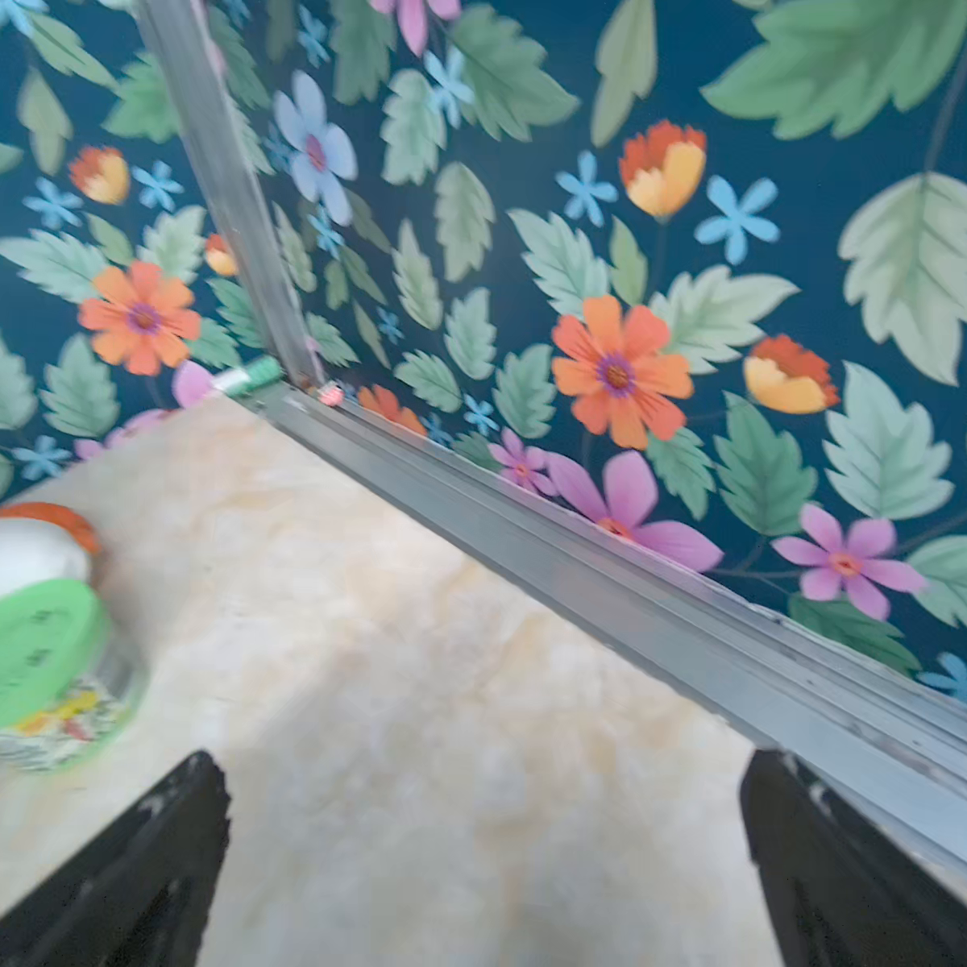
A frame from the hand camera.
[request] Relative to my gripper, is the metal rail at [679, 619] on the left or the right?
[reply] My answer: right.
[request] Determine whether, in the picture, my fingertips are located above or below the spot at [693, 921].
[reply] The fingertips appear above the spot at [693, 921] in the picture.
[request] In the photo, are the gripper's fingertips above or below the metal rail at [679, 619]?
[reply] In the photo, the gripper's fingertips are below the metal rail at [679, 619].
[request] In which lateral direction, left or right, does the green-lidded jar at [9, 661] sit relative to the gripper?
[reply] Hmm, left.
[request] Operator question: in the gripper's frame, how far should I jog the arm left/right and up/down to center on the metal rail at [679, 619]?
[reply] Aligning the claw with the metal rail at [679, 619] in gripper coordinates takes 10.7 cm right and 10.5 cm down.
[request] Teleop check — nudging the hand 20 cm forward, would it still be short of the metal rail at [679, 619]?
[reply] No
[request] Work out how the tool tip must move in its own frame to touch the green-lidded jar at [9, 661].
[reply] It's 20.1 cm left, 8.4 cm down and 10.9 cm forward.
